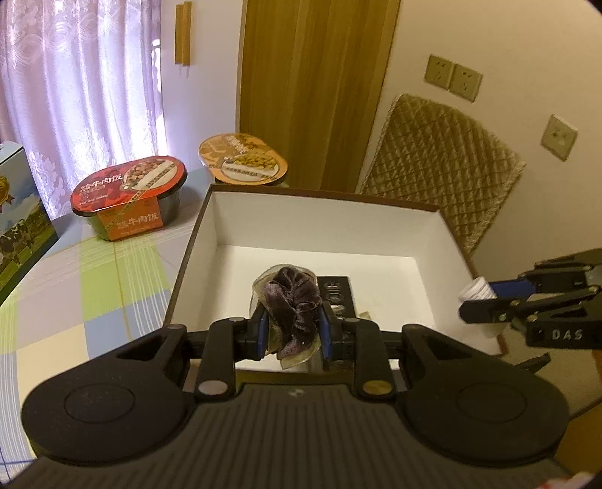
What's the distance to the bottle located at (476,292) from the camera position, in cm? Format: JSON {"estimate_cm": 19.3}
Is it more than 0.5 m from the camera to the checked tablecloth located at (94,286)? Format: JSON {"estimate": false}
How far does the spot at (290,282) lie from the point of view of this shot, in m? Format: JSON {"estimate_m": 0.150}
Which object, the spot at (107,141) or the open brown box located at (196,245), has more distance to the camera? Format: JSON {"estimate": "spot at (107,141)"}
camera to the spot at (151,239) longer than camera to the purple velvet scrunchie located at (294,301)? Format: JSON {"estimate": true}
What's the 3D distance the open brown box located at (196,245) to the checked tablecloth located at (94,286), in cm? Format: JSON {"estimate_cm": 21.3}
